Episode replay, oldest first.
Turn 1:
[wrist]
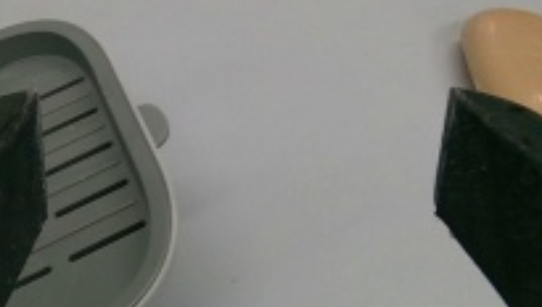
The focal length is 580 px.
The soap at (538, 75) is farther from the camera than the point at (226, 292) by 6.2 centimeters.
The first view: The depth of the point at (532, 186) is 8.3 centimeters.
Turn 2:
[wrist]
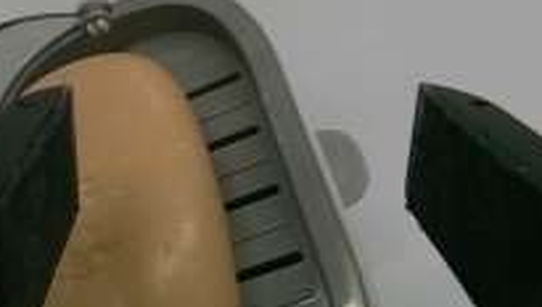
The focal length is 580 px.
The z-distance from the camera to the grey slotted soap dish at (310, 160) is 13.7 centimeters.
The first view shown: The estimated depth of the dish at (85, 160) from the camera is 18.9 centimeters.
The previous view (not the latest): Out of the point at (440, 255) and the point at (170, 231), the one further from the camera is the point at (440, 255).
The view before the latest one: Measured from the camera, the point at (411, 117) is 28.2 centimeters away.
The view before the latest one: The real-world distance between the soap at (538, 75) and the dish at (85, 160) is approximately 20.5 centimeters.
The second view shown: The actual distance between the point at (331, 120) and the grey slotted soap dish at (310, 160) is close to 6.7 centimeters.
